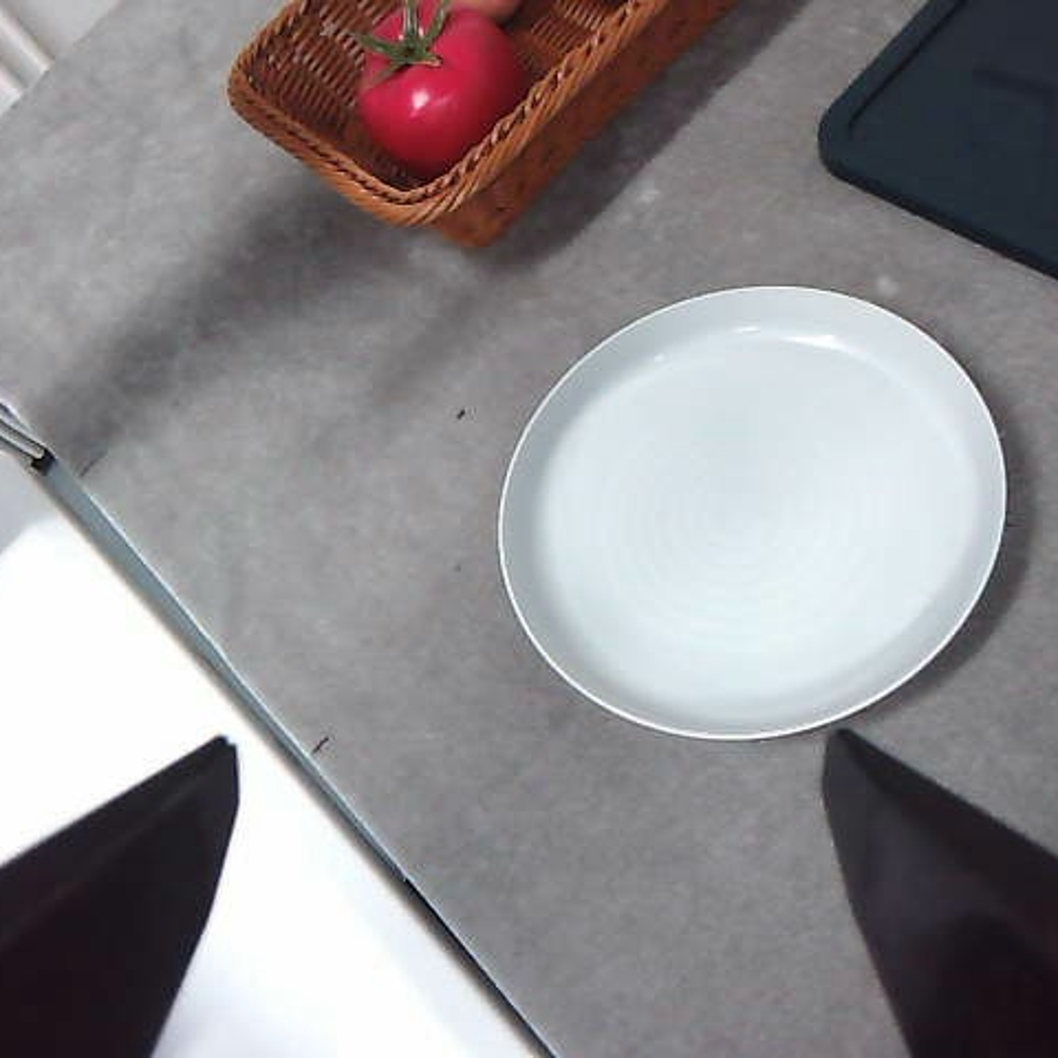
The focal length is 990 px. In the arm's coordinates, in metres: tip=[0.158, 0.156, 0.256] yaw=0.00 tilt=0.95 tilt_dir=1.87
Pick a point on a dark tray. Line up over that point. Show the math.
Dark tray: pixel (1045, 126)
Going straight down, the gripper lands at: (809, 969)
Error right in the image ≈ 0.136 m
Error up in the image ≈ 0.305 m
Image right, in the arm's axes = (cos(yaw), sin(yaw)) = (cos(0.00), sin(0.00)) = (1.000, 0.000)
Image up, in the arm's axes = (-sin(yaw), cos(yaw)) = (0.000, 1.000)
Move = error right × image right + error up × image up = 0.136 × (1.000, 0.000) + 0.305 × (0.000, 1.000) = (0.136, 0.305) m
Target = tip + move = (0.158, 0.156) + (0.136, 0.305) = (0.294, 0.461) m
Distance to move = √(0.136² + 0.305²) = 0.334 m
Lined up to begin with (within 0.02 m)? 0.334 ≥ 0.02, so no
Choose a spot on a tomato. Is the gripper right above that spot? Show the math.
Tomato: pixel (441, 76)
Going straight down, the gripper lands at: (809, 969)
Error right in the image ≈ -0.101 m
Error up in the image ≈ 0.363 m
Image right, in the arm's axes = (cos(yaw), sin(yaw)) = (cos(0.00), sin(0.00)) = (1.000, 0.000)
Image up, in the arm's axes = (-sin(yaw), cos(yaw)) = (0.000, 1.000)
Move = error right × image right + error up × image up = -0.101 × (1.000, 0.000) + 0.363 × (0.000, 1.000) = (-0.101, 0.363) m
Target = tip + move = (0.158, 0.156) + (-0.101, 0.363) = (0.057, 0.519) m
Distance to move = √((-0.101)² + 0.363²) = 0.377 m
Lined up (within 0.02 m)? 0.377 ≥ 0.02, so no
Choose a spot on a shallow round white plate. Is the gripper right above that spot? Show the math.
Shallow round white plate: pixel (750, 512)
Going straight down, the gripper lands at: (809, 969)
Error right in the image ≈ 0.001 m
Error up in the image ≈ 0.159 m
Image right, in the arm's axes = (cos(yaw), sin(yaw)) = (cos(0.00), sin(0.00)) = (1.000, 0.000)
Image up, in the arm's axes = (-sin(yaw), cos(yaw)) = (0.000, 1.000)
Move = error right × image right + error up × image up = 0.001 × (1.000, 0.000) + 0.159 × (0.000, 1.000) = (0.001, 0.159) m
Target = tip + move = (0.158, 0.156) + (0.001, 0.159) = (0.159, 0.315) m
Distance to move = √(0.001² + 0.159²) = 0.159 m
Lined up (within 0.02 m)? 0.159 ≥ 0.02, so no
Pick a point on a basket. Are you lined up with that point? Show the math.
Basket: pixel (589, 54)
Going straight down, the gripper lands at: (809, 969)
Error right in the image ≈ -0.035 m
Error up in the image ≈ 0.358 m
Image right, in the arm's axes = (cos(yaw), sin(yaw)) = (cos(0.00), sin(0.00)) = (1.000, 0.000)
Image up, in the arm's axes = (-sin(yaw), cos(yaw)) = (0.000, 1.000)
Move = error right × image right + error up × image up = -0.035 × (1.000, 0.000) + 0.358 × (0.000, 1.000) = (-0.035, 0.358) m
Target = tip + move = (0.158, 0.156) + (-0.035, 0.358) = (0.123, 0.514) m
Distance to move = √((-0.035)² + 0.358²) = 0.360 m
Lined up (within 0.02 m)? 0.360 ≥ 0.02, so no
